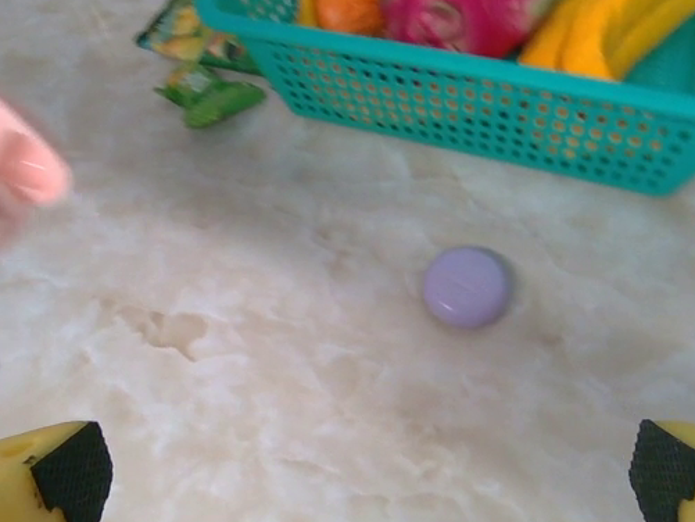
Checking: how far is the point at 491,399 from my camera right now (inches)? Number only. 11.4
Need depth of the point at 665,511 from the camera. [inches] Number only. 3.3
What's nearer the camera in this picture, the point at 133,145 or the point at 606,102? point at 606,102
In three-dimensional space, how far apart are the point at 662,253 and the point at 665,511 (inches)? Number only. 11.1
